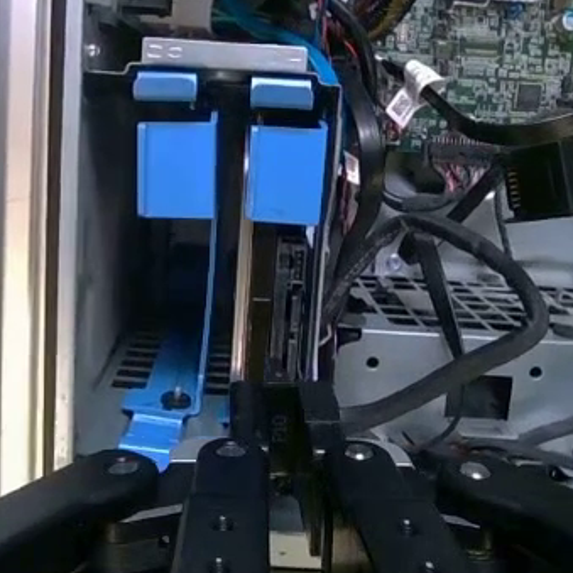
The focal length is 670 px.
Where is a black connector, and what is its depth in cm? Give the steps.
Position in the image: (545, 174)
Edge pixels: (542, 146), (551, 216)
Size in pixels = √((551 - 542)² + (216 - 146)²) = 71 px
Actual size ≈ 1.3 cm
Depth = focal length · actual size / size in pixels = 670 · 1.3 / 71 = 12.3 cm
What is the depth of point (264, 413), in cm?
14.3
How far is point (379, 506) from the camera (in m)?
0.09
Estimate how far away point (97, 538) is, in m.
0.10
